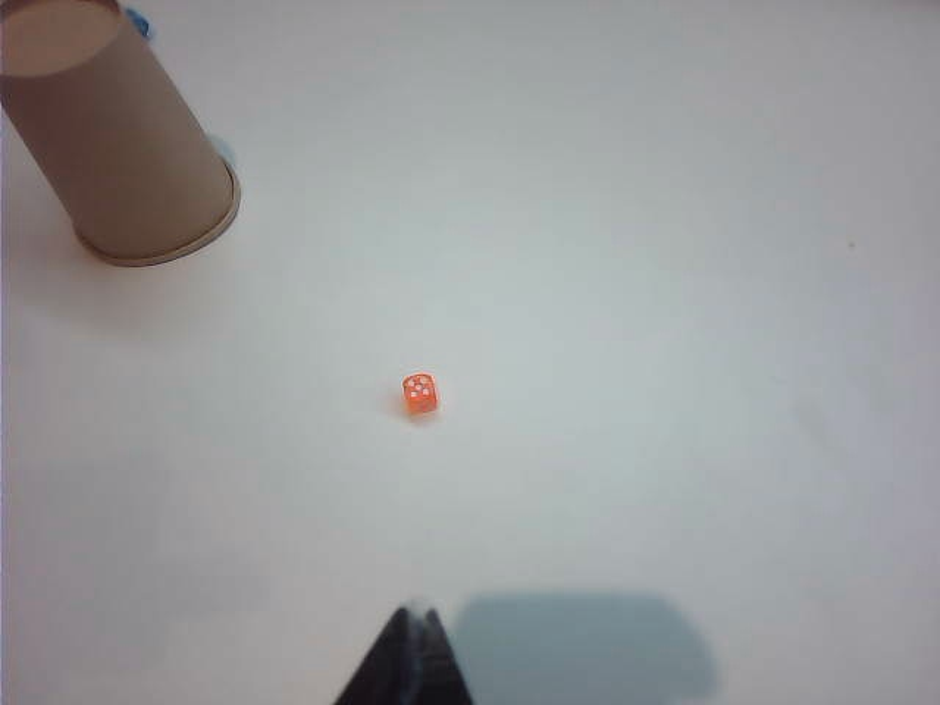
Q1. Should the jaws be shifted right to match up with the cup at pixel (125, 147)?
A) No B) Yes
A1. A) No

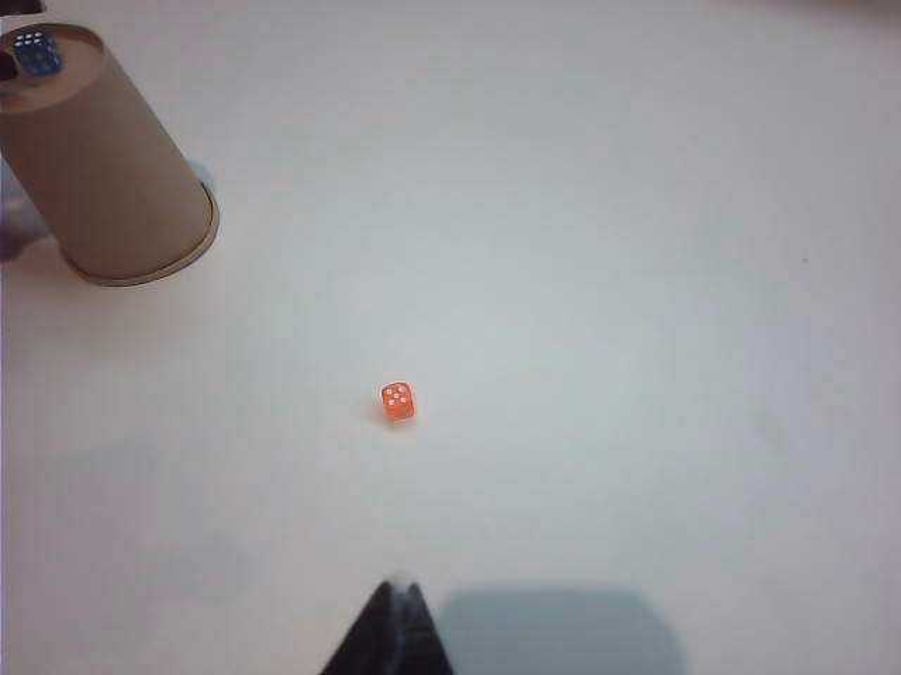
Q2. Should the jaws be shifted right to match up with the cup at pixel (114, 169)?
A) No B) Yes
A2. A) No

